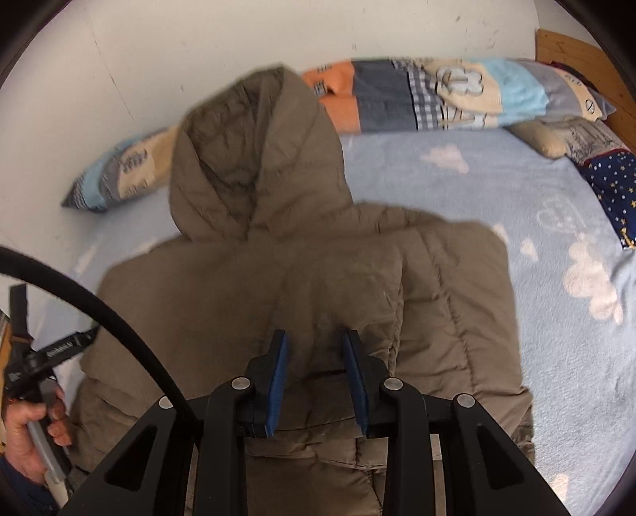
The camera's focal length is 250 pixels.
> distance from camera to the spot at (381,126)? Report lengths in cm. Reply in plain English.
Along the camera's viewing axis, the spot at (381,126) is 42.8 cm out.
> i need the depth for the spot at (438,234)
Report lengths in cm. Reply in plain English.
From where the picture was taken, the spot at (438,234) is about 17.0 cm away.
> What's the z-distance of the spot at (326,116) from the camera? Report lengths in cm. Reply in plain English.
The distance between the camera and the spot at (326,116) comes out to 24.8 cm.
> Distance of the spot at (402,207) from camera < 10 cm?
no
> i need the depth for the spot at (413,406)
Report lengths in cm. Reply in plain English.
The spot at (413,406) sits 6.2 cm from the camera.
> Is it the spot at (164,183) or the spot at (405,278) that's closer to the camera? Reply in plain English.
The spot at (164,183) and the spot at (405,278) differ in depth, and the closer of them is the spot at (405,278).
